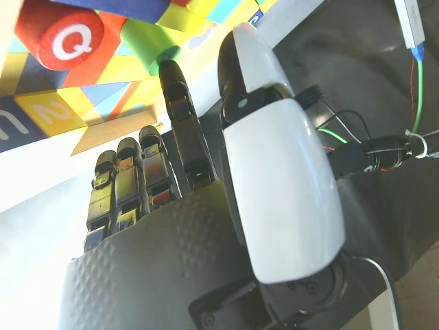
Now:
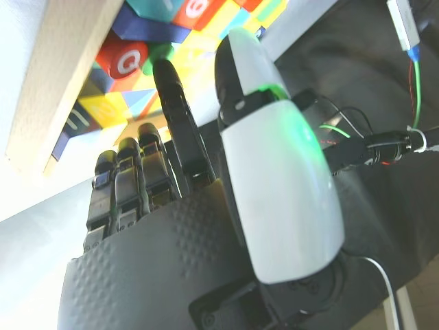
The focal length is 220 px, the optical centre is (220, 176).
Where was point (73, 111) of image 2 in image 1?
[4, 113]
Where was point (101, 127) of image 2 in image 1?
[48, 134]
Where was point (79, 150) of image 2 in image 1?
[20, 166]
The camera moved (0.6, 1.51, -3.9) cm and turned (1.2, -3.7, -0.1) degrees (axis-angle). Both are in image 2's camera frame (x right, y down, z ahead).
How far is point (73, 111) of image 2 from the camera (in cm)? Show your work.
In image 1: (4, 113)
Lens distortion: too large to triangulate
Depth ≈ 12.9 cm
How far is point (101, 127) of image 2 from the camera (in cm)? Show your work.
In image 1: (48, 134)
Lens distortion: too large to triangulate
Depth ≈ 14.2 cm
